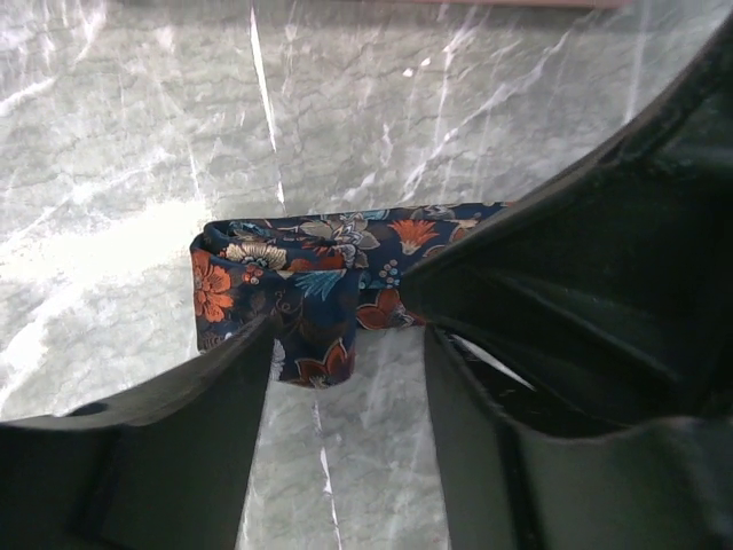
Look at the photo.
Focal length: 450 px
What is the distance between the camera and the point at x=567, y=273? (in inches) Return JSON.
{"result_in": 4}

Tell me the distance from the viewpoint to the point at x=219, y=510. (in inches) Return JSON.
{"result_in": 4}

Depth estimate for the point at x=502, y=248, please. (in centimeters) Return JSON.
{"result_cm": 11}

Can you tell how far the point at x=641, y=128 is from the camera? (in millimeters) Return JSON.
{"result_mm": 69}

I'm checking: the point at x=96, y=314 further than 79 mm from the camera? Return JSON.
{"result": true}

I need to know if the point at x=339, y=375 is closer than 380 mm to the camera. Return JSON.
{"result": true}

